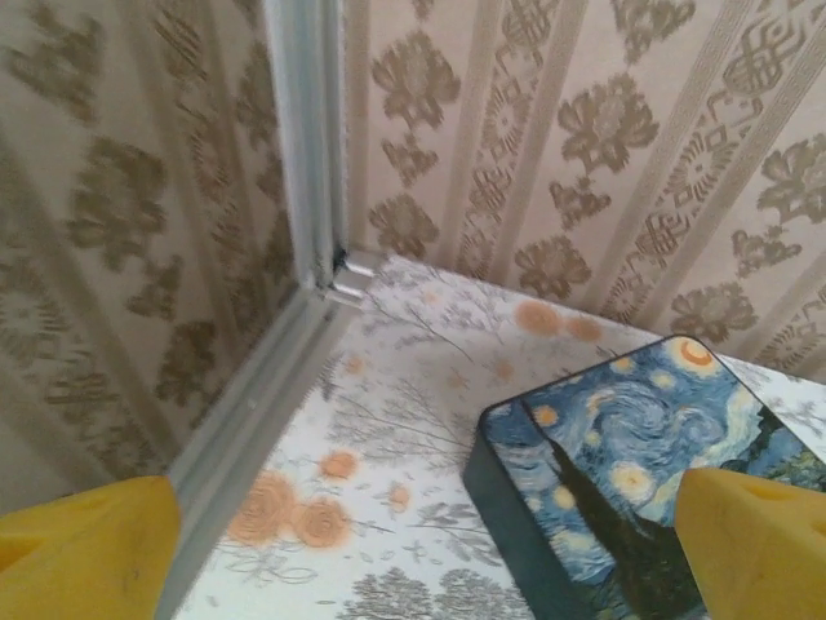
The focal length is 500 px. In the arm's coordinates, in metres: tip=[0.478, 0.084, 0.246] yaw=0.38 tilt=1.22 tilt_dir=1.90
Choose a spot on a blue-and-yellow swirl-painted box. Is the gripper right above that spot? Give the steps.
Blue-and-yellow swirl-painted box: pixel (633, 478)
Going straight down, the gripper lands: below the image
Gap right in the image ≈ 0.128 m
Gap up in the image ≈ 0.078 m
Image right, in the arm's axes = (cos(yaw), sin(yaw)) = (cos(0.38), sin(0.38)) = (0.929, 0.371)
Image up, in the arm's axes = (-sin(yaw), cos(yaw)) = (-0.371, 0.929)
Move = gap right × image right + gap up × image up = 0.128 × (0.929, 0.371) + 0.078 × (-0.371, 0.929) = (0.090, 0.120) m
New position = tip + move = (0.478, 0.084) + (0.090, 0.120) = (0.568, 0.204) m
Distance to move = √(0.090² + 0.120²) = 0.150 m
Lined up (within 0.02 m)? 0.150 ≥ 0.02, so no
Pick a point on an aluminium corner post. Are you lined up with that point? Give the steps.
Aluminium corner post: pixel (310, 142)
Going straight down, the gripper lands: below the image
Gap right in the image ≈ -0.074 m
Gap up in the image ≈ 0.337 m
Image right, in the arm's axes = (cos(yaw), sin(yaw)) = (cos(0.38), sin(0.38)) = (0.929, 0.371)
Image up, in the arm's axes = (-sin(yaw), cos(yaw)) = (-0.371, 0.929)
Move = gap right × image right + gap up × image up = -0.074 × (0.929, 0.371) + 0.337 × (-0.371, 0.929) = (-0.194, 0.286) m
New position = tip + move = (0.478, 0.084) + (-0.194, 0.286) = (0.284, 0.370) m
Distance to move = √((-0.194)² + 0.286²) = 0.346 m
Lined up (within 0.02 m)? 0.346 ≥ 0.02, so no
